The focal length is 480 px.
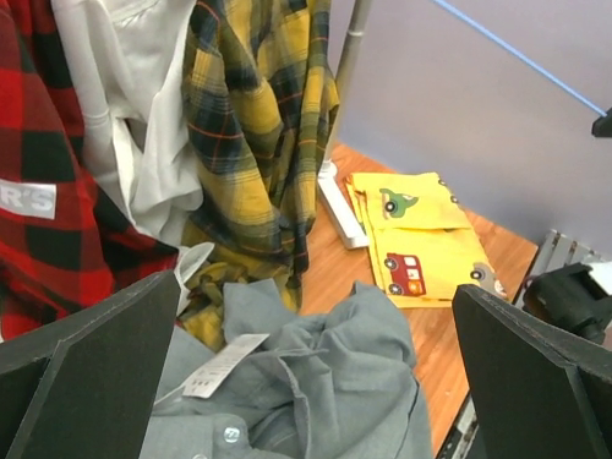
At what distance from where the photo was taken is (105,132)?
0.424m

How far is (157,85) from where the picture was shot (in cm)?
42.5

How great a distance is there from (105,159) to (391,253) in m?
0.417

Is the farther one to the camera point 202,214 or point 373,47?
point 373,47

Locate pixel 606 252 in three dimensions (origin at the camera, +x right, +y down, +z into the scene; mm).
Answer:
(514, 40, 800)

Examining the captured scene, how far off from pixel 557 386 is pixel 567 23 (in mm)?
744

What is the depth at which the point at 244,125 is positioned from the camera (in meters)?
0.485

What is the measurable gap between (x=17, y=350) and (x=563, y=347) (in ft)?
0.331

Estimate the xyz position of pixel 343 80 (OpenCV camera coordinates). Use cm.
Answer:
(5.4, -21.7, 69.3)

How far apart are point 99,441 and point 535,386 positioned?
0.292ft

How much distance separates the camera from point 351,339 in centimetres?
44.3

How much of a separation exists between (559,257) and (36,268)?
0.754 meters

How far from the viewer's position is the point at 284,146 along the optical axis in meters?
0.589

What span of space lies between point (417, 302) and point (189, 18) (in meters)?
0.450

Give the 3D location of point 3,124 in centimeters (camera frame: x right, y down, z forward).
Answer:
(-18.7, -6.5, 29.7)

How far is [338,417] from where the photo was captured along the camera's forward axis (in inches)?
15.69

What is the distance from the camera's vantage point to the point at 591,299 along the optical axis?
0.504 meters

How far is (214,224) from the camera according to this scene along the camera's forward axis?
0.523m

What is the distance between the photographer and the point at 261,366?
409 mm

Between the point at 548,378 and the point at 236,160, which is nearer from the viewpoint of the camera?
the point at 548,378

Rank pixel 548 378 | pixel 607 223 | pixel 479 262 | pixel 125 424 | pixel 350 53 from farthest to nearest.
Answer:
pixel 607 223 → pixel 479 262 → pixel 350 53 → pixel 125 424 → pixel 548 378

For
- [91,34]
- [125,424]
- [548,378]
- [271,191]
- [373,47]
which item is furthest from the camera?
[373,47]

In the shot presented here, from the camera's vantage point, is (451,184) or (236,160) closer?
(236,160)
